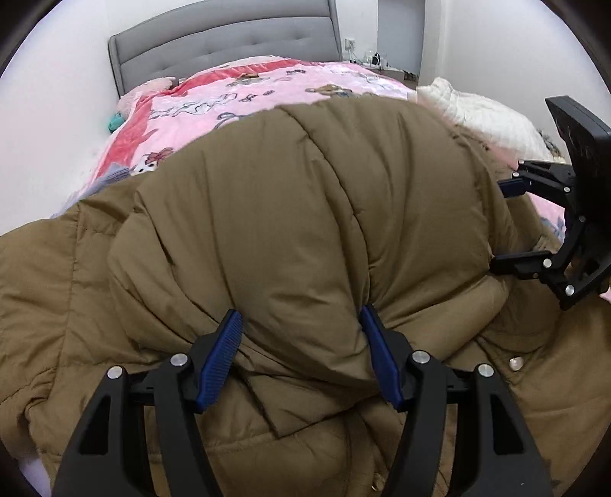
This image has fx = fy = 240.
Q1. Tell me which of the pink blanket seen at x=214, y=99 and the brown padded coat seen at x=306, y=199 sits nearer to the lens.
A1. the brown padded coat

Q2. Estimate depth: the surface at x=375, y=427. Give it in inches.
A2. approx. 3.6 inches

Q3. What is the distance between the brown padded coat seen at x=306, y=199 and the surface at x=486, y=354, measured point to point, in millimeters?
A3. approx. 159 millimeters

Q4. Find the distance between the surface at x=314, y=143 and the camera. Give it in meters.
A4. approx. 0.120 meters

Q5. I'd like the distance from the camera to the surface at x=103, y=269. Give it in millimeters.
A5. approx. 101 millimeters

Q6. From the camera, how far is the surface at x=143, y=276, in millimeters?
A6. approx. 101 millimeters

